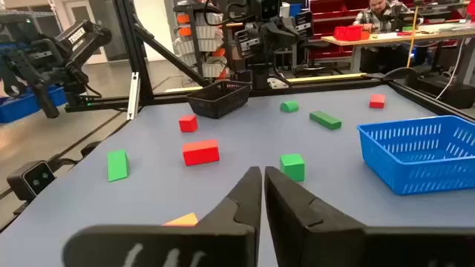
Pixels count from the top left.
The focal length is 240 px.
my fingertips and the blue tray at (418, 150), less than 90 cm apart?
yes
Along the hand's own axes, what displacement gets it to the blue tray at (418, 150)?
right: 10.6 in, down: 3.8 in and forward: 9.5 in
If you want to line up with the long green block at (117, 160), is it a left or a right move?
left
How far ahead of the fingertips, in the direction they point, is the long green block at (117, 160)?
10.7 in
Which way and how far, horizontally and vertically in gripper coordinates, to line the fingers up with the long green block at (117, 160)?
left: 8.6 in and down: 5.1 in
